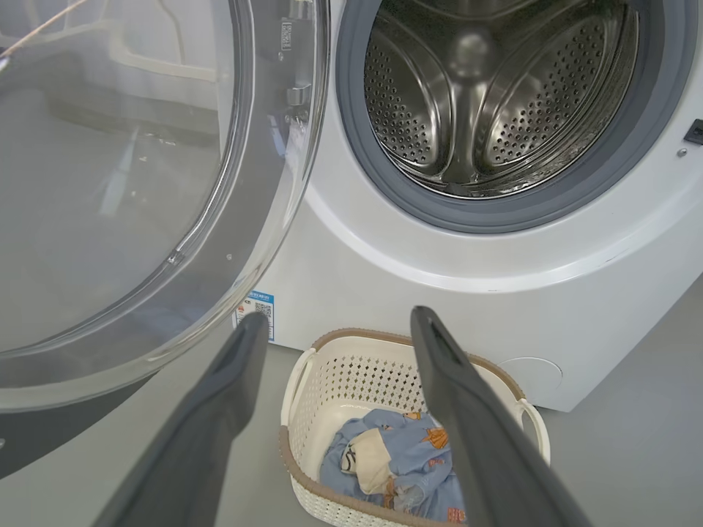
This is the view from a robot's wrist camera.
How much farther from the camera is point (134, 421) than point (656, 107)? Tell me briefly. 0.168 metres, approximately.
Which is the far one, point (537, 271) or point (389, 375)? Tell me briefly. It would be point (389, 375).
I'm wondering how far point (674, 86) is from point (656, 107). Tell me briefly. Somewhere around 0.020 metres.
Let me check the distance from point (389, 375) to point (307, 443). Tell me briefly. Looks like 0.141 metres.
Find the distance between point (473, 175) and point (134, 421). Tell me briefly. Estimated: 0.663 metres.
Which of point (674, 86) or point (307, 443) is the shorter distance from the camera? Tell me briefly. Point (674, 86).
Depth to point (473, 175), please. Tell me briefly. Depth: 0.666 metres.
